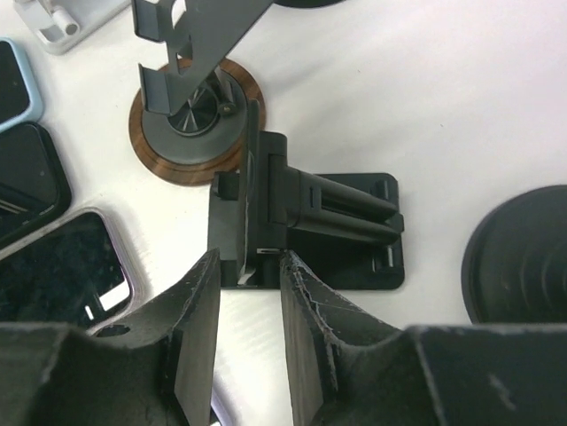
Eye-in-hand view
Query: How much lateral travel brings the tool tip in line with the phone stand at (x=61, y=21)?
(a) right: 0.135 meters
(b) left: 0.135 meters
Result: (b) left: 0.135 meters
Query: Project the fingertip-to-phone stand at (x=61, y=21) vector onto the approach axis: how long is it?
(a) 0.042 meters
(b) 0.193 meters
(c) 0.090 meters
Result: (b) 0.193 meters
